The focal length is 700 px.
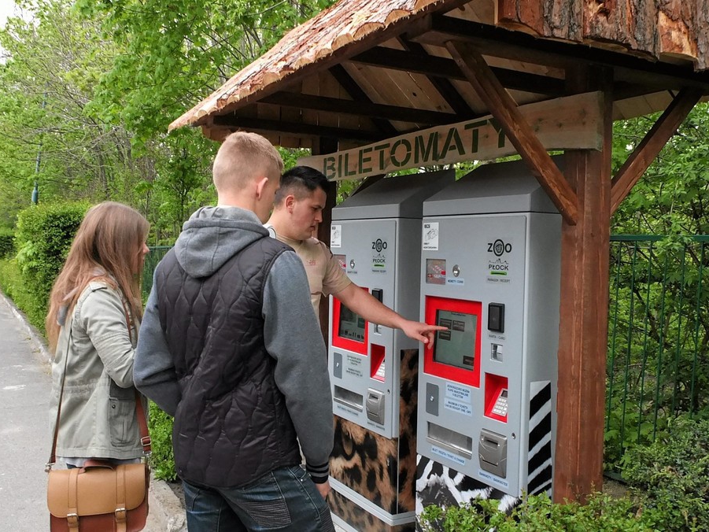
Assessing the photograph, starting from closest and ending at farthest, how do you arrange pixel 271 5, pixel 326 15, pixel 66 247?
1. pixel 326 15
2. pixel 271 5
3. pixel 66 247

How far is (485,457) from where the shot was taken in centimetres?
315

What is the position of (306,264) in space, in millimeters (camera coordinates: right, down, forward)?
(-252, -6, 3713)

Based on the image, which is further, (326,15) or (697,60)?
(326,15)

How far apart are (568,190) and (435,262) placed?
929 millimetres

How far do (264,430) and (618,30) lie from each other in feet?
5.58

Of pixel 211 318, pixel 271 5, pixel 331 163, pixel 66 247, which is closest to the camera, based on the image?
pixel 211 318

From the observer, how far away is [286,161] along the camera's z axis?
860cm

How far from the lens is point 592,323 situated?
9.15 ft

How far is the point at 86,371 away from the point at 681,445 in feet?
8.23

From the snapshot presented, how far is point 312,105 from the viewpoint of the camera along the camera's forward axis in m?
4.17

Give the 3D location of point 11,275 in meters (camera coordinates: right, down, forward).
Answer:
(-9.21, 0.24, 19.15)

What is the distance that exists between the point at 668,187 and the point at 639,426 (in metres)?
1.74

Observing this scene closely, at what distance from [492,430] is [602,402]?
0.51 meters

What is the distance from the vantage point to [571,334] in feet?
9.18

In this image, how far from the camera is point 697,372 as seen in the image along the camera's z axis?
4.49 m

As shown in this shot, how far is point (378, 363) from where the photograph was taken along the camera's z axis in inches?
162

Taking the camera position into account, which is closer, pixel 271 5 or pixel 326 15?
pixel 326 15

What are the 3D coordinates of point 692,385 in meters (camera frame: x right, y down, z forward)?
(1.95, 0.69, 3.98)

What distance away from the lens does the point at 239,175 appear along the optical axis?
2.31 metres

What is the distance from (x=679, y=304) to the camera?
13.9ft

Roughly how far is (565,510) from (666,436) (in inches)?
61.3
